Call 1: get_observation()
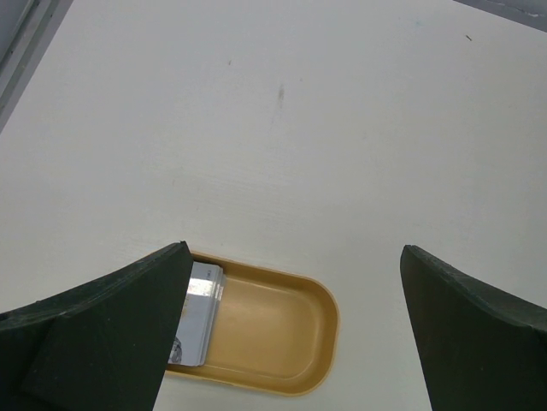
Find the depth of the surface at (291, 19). Somewhere near 500 mm.
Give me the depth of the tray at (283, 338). I'd estimate 356 mm.
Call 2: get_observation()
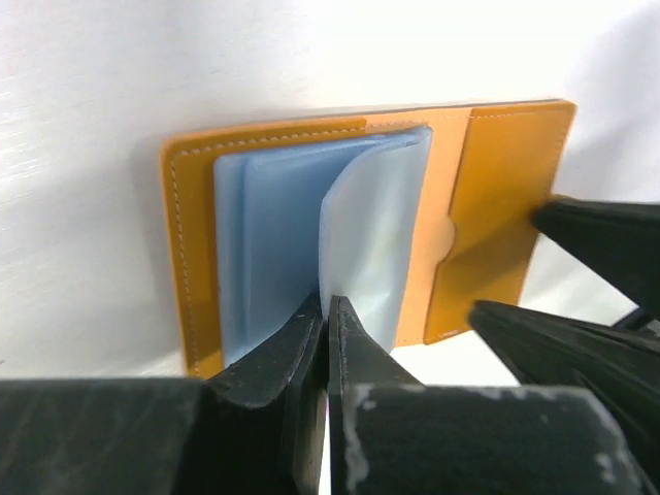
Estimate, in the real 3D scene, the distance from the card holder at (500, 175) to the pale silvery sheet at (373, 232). Best guess: 66 mm.
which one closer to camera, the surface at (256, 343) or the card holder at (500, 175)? It looks like the surface at (256, 343) is nearer.
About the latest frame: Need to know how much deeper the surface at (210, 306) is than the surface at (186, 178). 21 mm behind.
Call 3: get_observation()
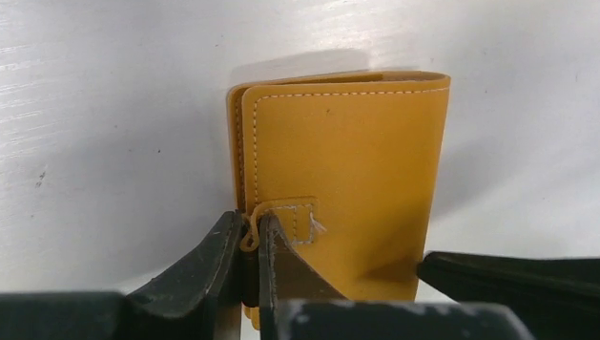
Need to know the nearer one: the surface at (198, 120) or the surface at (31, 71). The surface at (31, 71) sits closer.
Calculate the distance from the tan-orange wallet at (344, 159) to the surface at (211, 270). Roughly 71 mm.
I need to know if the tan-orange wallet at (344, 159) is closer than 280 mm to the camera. Yes
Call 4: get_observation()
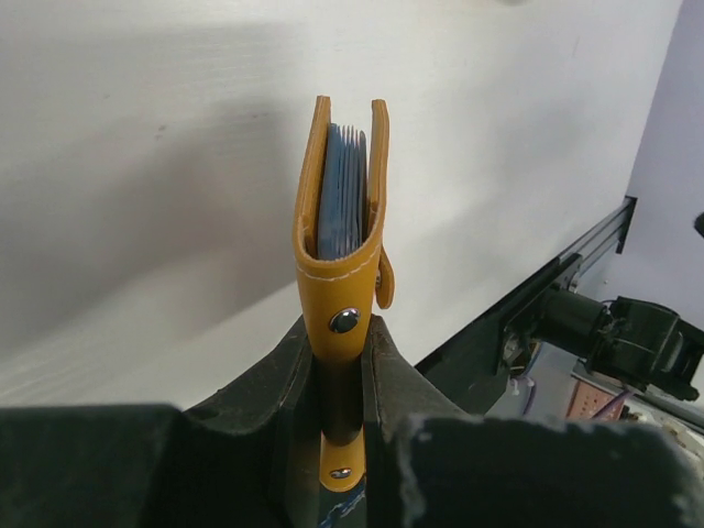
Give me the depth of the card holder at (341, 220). Approximately 103 mm.
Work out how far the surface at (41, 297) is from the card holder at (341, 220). Close to 105 mm.
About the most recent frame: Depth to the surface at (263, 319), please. The surface at (263, 319) sits about 221 mm away.
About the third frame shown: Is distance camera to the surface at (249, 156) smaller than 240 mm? Yes
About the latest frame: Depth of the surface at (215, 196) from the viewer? 180 mm from the camera.
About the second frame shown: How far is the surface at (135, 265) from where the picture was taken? The surface at (135, 265) sits about 122 mm away.
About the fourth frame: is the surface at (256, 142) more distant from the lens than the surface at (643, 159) No
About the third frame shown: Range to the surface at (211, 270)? That's 89 mm.
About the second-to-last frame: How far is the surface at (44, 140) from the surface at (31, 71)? Somewhere around 20 mm.
